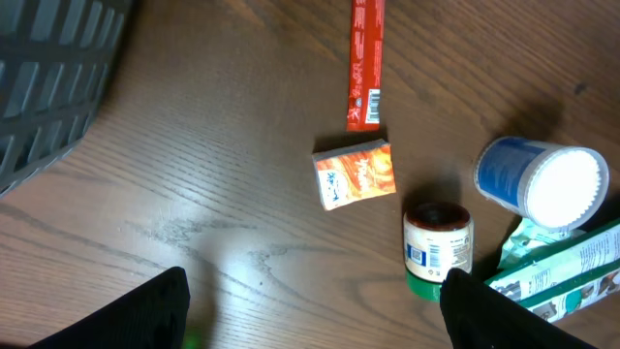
- A caption banner slides in from one edge of the photo. From which edge, bottom or top, must it come to cover the orange packet at (354, 170) before the green lid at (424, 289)?
- top
- Dragging the green lid to the left in the image: away from the centre or toward the centre?
- toward the centre
- Of the left or right border of the picture, which does the green lid sit nearer to?
- right
